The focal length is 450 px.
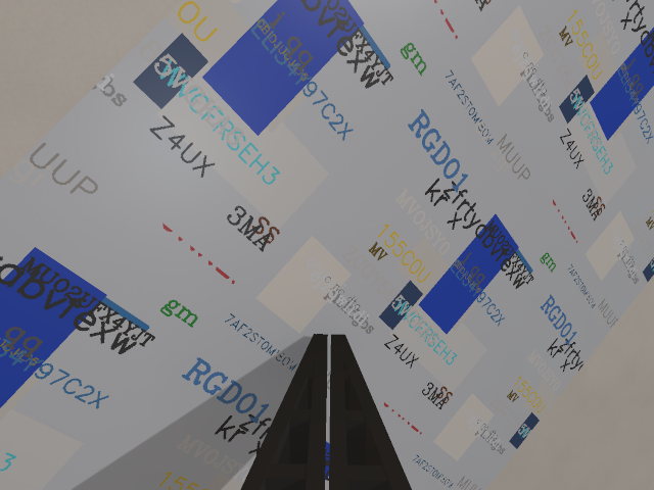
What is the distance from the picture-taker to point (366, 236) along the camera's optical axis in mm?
139

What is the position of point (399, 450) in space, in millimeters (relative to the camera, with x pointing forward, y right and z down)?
(168, 27, 77)

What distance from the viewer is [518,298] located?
17.5 cm

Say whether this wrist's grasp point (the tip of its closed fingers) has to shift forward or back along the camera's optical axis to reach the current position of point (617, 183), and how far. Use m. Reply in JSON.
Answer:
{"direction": "forward", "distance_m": 0.043}

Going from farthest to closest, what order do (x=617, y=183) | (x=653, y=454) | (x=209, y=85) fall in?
(x=653, y=454) → (x=617, y=183) → (x=209, y=85)

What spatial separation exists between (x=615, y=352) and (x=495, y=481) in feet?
0.274

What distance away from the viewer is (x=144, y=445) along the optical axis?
0.126 meters

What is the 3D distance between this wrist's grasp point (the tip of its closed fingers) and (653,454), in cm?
23.2

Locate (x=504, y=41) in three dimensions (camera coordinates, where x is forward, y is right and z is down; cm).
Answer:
(14.2, 5.6, -6.5)

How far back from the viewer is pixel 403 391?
16.1 cm

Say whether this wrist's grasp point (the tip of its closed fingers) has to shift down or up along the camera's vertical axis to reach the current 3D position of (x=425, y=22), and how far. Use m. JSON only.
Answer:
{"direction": "up", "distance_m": 0.099}

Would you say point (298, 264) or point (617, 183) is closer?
point (298, 264)

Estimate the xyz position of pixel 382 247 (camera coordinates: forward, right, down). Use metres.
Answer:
(0.142, 0.018, 0.001)

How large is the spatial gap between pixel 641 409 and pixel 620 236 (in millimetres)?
108

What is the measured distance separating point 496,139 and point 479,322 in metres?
0.067

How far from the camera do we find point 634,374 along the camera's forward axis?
22.3cm

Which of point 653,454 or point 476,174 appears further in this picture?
point 653,454

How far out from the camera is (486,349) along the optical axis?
0.174 meters

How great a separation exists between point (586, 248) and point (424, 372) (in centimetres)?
8.6

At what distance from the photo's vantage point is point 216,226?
0.390ft

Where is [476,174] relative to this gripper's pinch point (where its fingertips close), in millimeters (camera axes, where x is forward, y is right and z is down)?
(12, 50, -59)

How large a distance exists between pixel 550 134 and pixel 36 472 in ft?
0.620

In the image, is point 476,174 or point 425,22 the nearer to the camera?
point 425,22

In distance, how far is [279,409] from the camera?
4.05 inches

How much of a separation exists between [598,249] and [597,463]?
12.1cm

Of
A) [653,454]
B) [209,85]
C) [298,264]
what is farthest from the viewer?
[653,454]

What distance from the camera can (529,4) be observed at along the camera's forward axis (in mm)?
143
